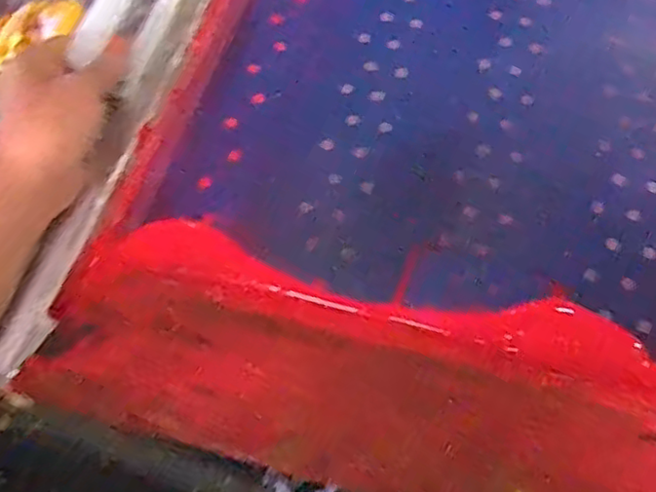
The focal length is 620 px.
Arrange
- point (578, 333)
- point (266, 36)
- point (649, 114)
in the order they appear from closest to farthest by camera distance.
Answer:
point (578, 333), point (649, 114), point (266, 36)

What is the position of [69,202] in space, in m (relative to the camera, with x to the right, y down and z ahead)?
(-0.183, -0.036, 0.477)

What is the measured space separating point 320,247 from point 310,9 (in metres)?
0.230

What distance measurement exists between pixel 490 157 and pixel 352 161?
11.6cm

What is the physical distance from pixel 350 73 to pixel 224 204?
15.6cm

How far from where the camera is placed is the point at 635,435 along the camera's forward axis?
41.5 centimetres

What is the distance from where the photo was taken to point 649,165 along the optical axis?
1.561ft

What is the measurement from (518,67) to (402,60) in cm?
10.6

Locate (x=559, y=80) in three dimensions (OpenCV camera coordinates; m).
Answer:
(0.207, -0.148, 0.516)

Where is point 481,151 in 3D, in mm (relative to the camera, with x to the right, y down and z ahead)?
(129, -80, 502)

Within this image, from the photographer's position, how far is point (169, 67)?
0.527 metres

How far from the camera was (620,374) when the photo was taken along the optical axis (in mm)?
431

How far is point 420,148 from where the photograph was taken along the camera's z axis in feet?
1.661

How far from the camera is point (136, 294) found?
1.502 feet

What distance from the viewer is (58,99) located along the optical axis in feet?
1.472

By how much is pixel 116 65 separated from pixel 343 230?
22.3cm

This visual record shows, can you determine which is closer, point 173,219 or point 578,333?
point 578,333

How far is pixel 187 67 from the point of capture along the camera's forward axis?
535 mm

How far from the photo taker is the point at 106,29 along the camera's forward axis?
508 millimetres

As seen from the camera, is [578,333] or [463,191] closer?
[578,333]

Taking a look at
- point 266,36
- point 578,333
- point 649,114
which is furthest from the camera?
point 266,36

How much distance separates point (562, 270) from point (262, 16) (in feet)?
1.131

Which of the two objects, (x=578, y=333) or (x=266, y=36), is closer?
(x=578, y=333)
